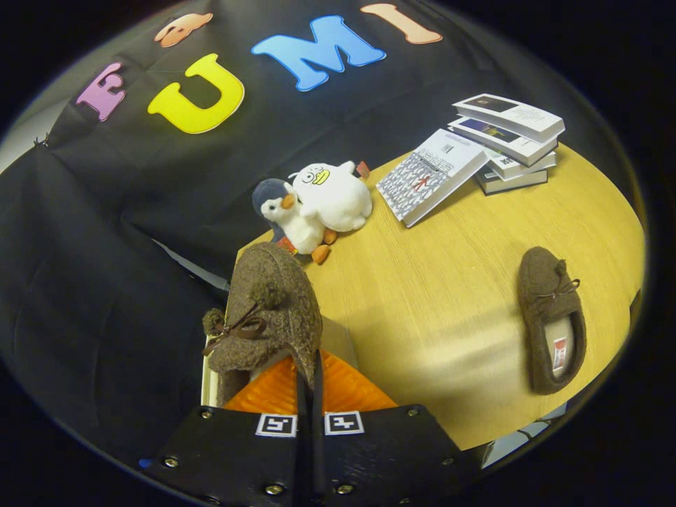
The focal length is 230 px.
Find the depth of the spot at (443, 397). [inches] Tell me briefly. The spot at (443, 397) sits 9.8 in from the camera.
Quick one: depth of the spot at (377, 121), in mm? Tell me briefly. The spot at (377, 121) appears at a camera distance of 641 mm.
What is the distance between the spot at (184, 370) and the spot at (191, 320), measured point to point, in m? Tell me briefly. The spot at (184, 370) and the spot at (191, 320) sit about 0.259 m from each other.
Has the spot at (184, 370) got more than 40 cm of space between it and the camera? yes
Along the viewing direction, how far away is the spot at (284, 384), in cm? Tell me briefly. The spot at (284, 384) sits 9.5 cm from the camera.
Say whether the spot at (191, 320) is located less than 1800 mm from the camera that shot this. yes
